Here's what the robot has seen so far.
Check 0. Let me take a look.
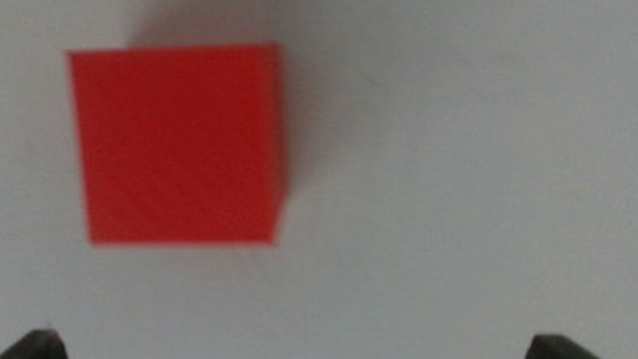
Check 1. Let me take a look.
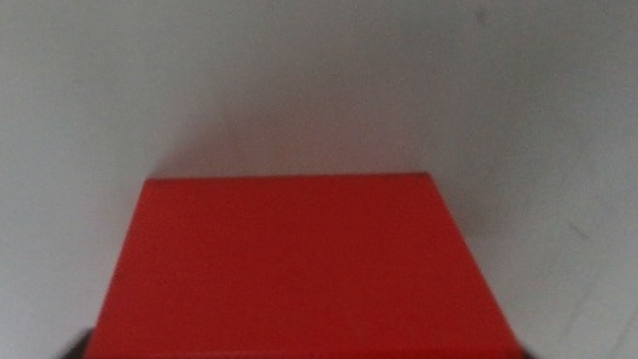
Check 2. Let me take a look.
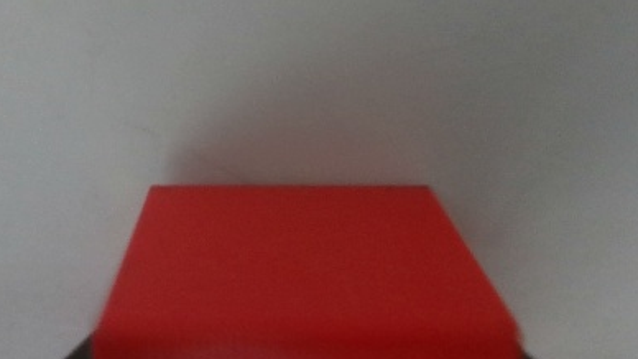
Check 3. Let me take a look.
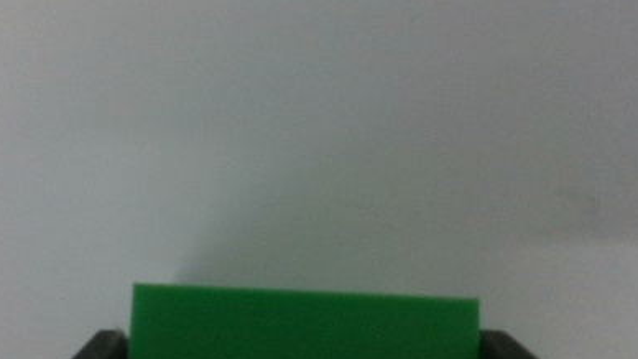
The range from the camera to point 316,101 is 17.0 centimeters.
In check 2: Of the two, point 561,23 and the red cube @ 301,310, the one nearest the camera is the red cube @ 301,310.
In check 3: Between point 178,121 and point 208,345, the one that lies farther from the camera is point 178,121.
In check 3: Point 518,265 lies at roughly 16.9 centimeters from the camera.
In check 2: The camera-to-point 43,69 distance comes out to 12.4 centimeters.
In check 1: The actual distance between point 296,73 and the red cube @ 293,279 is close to 3.6 centimeters.
